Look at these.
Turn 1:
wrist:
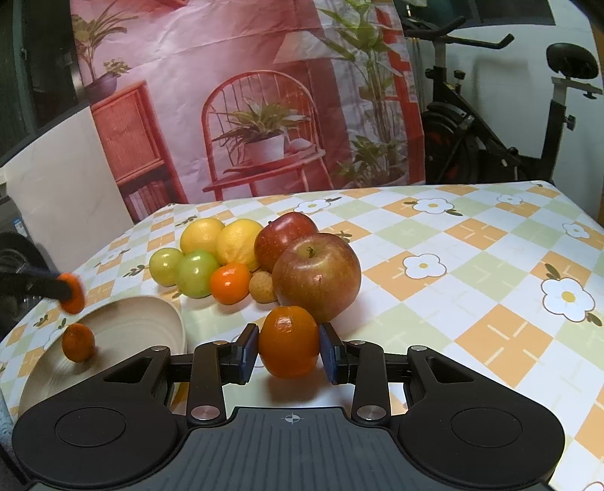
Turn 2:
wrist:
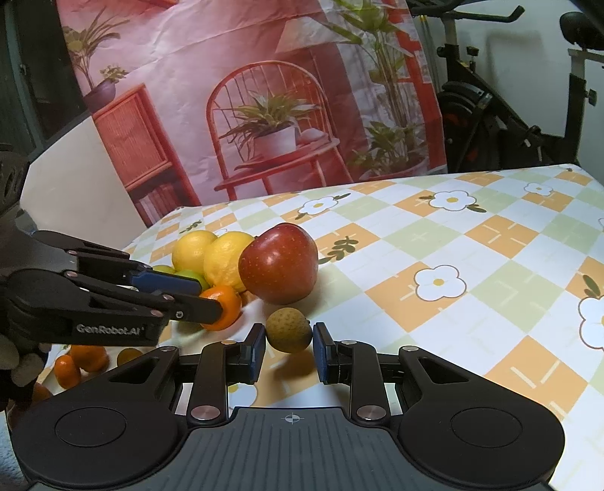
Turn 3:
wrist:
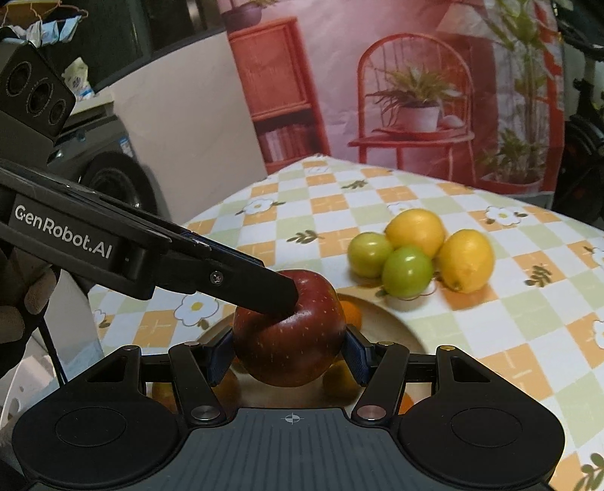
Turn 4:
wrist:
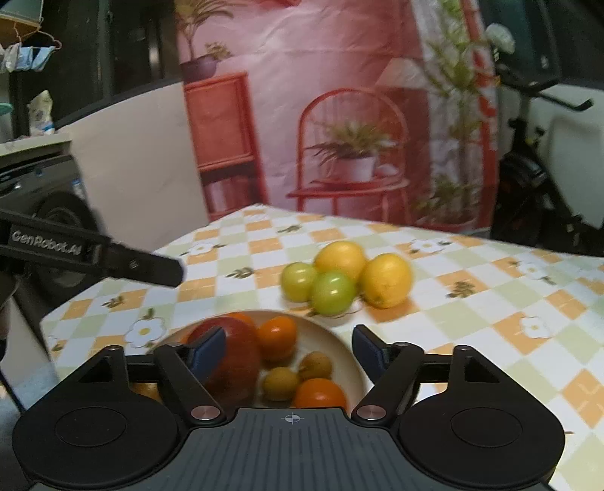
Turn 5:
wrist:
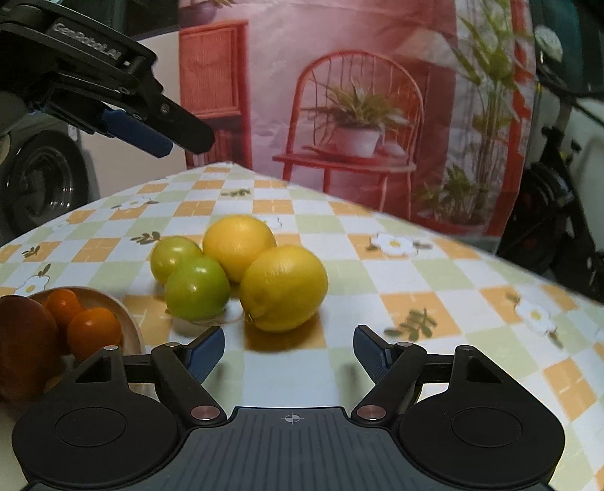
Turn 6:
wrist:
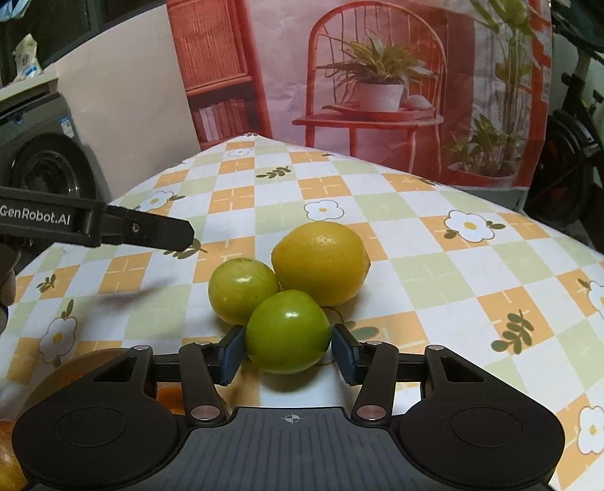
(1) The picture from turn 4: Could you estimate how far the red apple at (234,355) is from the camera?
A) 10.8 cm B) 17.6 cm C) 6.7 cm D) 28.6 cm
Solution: B)
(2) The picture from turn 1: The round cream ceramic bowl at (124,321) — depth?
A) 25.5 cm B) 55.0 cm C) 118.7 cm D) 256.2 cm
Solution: A)
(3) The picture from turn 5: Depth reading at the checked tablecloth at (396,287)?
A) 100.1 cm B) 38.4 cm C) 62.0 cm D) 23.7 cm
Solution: D)
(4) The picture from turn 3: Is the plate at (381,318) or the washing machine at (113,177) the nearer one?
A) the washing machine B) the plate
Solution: B)
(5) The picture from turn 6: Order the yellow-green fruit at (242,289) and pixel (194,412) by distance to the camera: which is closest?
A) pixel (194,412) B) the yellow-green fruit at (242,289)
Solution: A)
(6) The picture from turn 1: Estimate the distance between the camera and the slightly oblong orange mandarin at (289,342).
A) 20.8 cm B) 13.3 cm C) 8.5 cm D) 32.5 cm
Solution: B)
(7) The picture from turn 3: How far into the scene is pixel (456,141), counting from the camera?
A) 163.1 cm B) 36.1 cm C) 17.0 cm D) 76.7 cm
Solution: D)
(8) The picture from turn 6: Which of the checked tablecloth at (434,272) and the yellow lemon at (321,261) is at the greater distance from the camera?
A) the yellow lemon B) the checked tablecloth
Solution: B)
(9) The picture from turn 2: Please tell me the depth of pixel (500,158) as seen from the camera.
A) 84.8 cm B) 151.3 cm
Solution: A)
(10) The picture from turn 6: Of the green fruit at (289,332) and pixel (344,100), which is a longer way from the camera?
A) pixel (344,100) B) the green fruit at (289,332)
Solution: A)
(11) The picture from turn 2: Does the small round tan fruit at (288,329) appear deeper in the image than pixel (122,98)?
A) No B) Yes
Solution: A)
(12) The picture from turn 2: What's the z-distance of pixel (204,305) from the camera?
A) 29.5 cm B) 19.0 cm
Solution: B)
